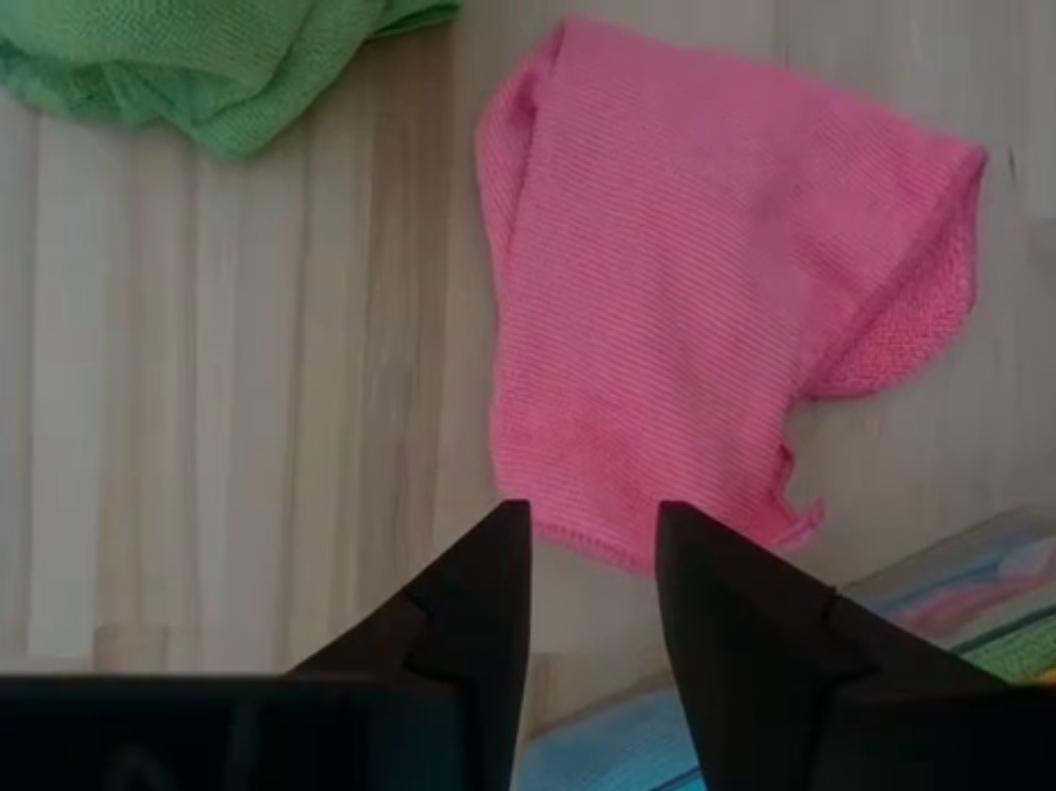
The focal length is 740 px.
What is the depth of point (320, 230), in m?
0.25
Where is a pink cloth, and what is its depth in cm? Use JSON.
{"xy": [728, 216], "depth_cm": 22.3}
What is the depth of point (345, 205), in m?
0.25
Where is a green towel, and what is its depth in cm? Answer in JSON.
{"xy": [220, 66], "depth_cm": 22.6}
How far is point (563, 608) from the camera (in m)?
0.25
